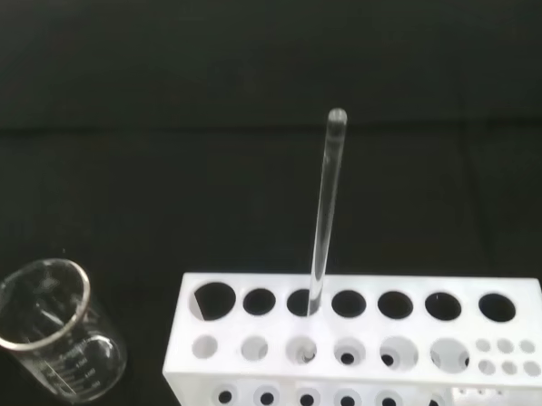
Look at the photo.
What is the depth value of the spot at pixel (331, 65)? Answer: 658 millimetres.
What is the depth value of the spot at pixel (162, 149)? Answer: 588 millimetres.
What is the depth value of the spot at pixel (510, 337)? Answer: 325 millimetres.
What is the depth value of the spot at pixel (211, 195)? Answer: 539 millimetres.
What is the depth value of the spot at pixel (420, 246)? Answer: 479 millimetres.
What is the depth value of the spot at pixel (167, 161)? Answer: 576 millimetres.
